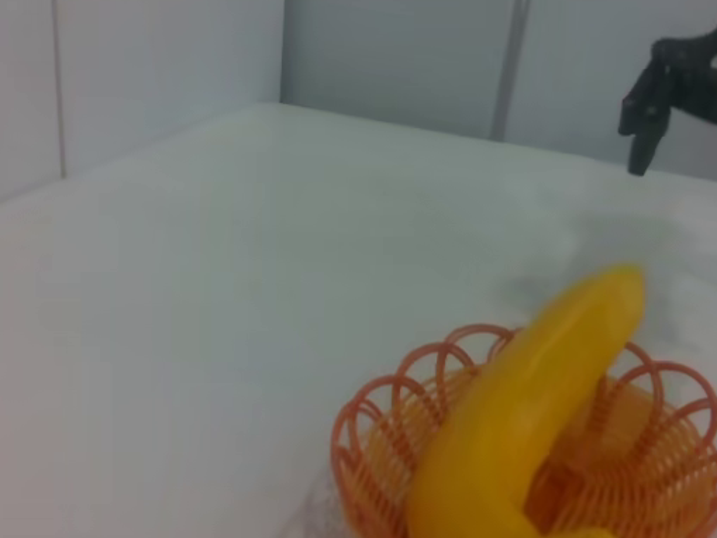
i need the depth for the spot at pixel (x=327, y=100)
(in centimetres) Answer in a sentence.
Answer:
Seen from the camera, the spot at pixel (x=327, y=100) lies at a depth of 98.8 cm.
Determine the additional camera distance of the spot at pixel (x=254, y=4) over the basket at (x=369, y=452). (in centimetres) Answer in a sentence.
Answer:
The offset in depth of the spot at pixel (x=254, y=4) relative to the basket at (x=369, y=452) is 56.5 cm.
Please compute the straight-line distance between the spot at pixel (x=73, y=116) and the basket at (x=369, y=452). (in centimetres) Reply in plain English.
Answer:
Straight-line distance, the spot at pixel (x=73, y=116) to the basket at (x=369, y=452): 43.7 cm.
Depth reading at the spot at pixel (x=41, y=379) (centimetres)? Answer in a sentence.
Answer:
Relative to the camera, the spot at pixel (x=41, y=379) sits at a depth of 39.5 cm.
Could you check which is nearer to the camera, the spot at pixel (x=37, y=535) or the spot at pixel (x=73, y=116)? Answer in a sentence.
Answer:
The nearer to the camera, of the spot at pixel (x=37, y=535) and the spot at pixel (x=73, y=116), is the spot at pixel (x=37, y=535).
From the camera, how far is the spot at pixel (x=242, y=455) (centimetres)? Answer in a sentence.
Answer:
The spot at pixel (x=242, y=455) lies at roughly 35.7 cm from the camera.
